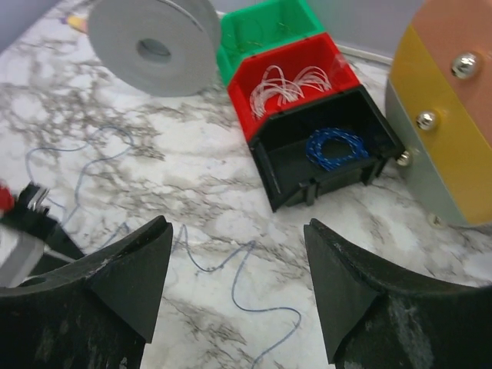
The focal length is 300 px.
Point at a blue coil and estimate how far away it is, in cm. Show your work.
Pixel: (315, 144)
Edges: (307, 156), (359, 137)
Size in pixels = √((359 − 307)² + (156 − 137)²) = 55 px
Physical size ≈ 8.3 cm
Distance from the camera = focal length × physical size ÷ size in pixels = 300 × 8.3 ÷ 55 = 45.3 cm
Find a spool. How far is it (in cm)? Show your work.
Pixel: (157, 45)
Edges: (93, 48), (217, 48)
Size in pixels = 217 − 93 = 124 px
Physical size ≈ 20.1 cm
Distance from the camera = focal length × physical size ÷ size in pixels = 300 × 20.1 ÷ 124 = 48.6 cm
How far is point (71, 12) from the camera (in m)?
0.735
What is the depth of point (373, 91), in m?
0.516
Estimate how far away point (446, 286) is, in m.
0.066
